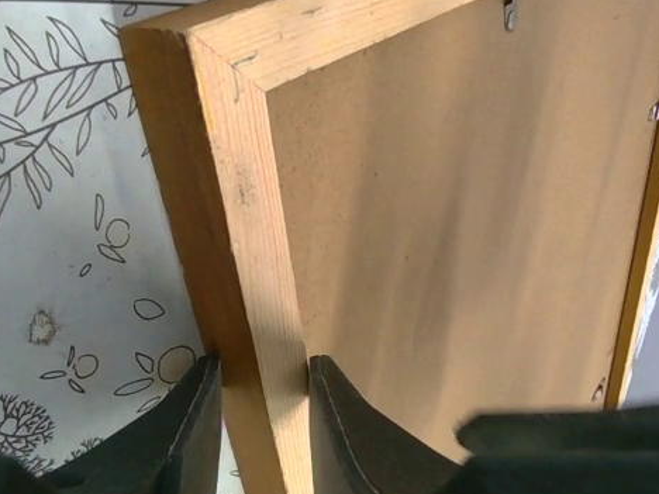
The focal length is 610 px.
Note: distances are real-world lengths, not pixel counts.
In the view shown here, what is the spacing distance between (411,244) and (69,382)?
0.378 feet

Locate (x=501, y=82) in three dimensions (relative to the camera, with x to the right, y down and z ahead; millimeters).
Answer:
(58, -56, 216)

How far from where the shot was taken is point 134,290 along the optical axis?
0.125 m

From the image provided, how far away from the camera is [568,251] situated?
1.096 ft

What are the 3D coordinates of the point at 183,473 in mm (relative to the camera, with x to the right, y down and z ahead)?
(-19, 29, 74)

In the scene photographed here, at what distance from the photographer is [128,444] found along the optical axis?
0.275ft

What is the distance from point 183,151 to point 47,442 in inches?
2.58

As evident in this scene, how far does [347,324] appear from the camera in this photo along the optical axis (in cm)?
17.9

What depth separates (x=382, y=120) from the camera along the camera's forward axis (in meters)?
0.166

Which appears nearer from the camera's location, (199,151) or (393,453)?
(393,453)

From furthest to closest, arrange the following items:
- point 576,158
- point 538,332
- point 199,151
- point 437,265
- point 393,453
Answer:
1. point 538,332
2. point 576,158
3. point 437,265
4. point 199,151
5. point 393,453

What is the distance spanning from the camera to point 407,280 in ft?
0.662

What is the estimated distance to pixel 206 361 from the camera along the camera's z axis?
13.3 cm

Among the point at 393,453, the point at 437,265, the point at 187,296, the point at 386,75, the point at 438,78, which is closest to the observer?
the point at 393,453

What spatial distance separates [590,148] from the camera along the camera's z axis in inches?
12.41

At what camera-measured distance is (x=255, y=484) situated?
166 mm

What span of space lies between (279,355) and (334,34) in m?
0.071

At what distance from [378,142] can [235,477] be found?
10.2 cm

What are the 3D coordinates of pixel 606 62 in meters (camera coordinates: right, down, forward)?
(0.127, -0.085, 0.296)

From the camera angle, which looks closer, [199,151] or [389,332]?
[199,151]

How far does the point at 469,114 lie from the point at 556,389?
0.253 m

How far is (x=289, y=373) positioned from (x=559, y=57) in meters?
0.180
